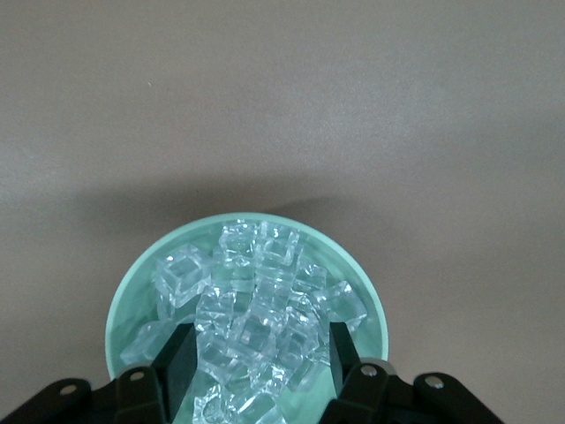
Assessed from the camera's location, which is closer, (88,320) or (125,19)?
(125,19)

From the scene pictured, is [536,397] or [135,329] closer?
[135,329]

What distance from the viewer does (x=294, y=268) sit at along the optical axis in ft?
0.583

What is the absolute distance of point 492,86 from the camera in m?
0.197

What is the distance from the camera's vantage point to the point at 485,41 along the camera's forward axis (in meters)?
0.193

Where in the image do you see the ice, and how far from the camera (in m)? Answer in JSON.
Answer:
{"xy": [256, 300], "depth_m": 0.181}

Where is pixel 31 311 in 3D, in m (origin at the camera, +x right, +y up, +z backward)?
(-0.159, -0.061, -0.212)

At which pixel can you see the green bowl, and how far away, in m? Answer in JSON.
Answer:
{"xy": [132, 304], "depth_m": 0.168}

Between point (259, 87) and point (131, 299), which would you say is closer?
point (131, 299)

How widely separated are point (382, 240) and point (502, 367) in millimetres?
120

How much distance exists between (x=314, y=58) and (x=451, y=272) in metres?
0.154

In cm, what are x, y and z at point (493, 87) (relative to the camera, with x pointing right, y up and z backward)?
(12.1, 7.4, -19.7)

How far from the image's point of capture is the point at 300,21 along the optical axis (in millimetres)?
190

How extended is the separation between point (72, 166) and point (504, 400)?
0.313m

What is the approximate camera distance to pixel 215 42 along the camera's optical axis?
19.1 cm

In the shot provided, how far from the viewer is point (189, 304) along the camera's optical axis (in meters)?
0.179

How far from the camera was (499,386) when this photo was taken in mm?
225

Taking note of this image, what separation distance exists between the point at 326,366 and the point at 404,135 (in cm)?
13.8

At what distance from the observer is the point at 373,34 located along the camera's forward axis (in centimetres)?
19.2
